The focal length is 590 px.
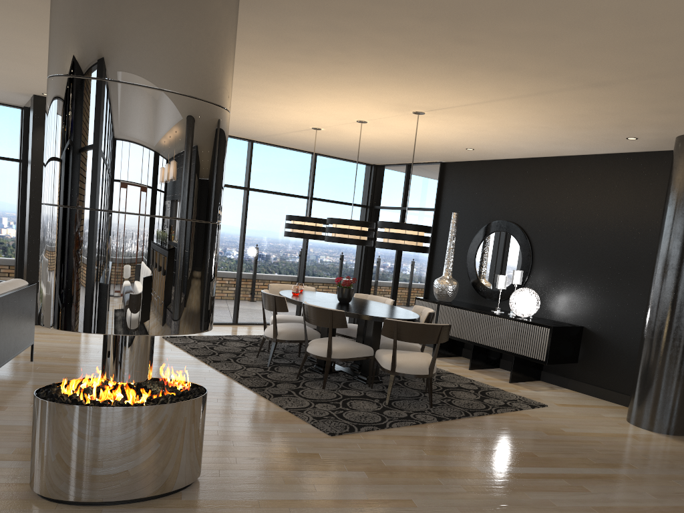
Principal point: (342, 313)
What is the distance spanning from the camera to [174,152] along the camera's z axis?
9.40ft

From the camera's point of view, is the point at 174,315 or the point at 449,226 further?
the point at 449,226

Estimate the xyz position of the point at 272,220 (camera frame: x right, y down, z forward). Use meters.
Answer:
(-1.07, -1.41, 9.02)

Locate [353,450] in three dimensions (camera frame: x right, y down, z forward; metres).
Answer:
(0.08, 0.98, 4.18)

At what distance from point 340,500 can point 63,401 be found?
5.18 ft

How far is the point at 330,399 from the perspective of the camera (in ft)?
17.5

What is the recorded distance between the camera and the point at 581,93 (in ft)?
14.4

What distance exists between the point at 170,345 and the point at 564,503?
4.81 meters

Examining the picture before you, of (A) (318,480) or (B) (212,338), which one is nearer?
(A) (318,480)

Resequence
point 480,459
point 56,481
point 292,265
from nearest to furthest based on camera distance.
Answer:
point 56,481, point 480,459, point 292,265

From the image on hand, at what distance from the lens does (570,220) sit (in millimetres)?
7000

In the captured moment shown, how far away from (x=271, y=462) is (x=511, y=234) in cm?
508

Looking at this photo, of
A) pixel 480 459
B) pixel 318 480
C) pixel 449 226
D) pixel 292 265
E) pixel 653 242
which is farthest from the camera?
pixel 292 265

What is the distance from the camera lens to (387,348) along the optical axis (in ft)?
20.6

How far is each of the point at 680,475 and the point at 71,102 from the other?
4679 millimetres

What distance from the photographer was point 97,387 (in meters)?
3.03

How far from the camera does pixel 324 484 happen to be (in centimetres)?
356

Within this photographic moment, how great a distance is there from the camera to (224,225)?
28.2 ft

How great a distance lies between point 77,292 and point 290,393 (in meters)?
2.86

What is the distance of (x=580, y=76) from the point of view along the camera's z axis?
4008 mm

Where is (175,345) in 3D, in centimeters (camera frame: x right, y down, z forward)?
(-198, 39, 700)

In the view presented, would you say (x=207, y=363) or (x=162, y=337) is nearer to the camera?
(x=207, y=363)

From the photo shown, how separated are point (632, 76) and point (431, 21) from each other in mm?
1527
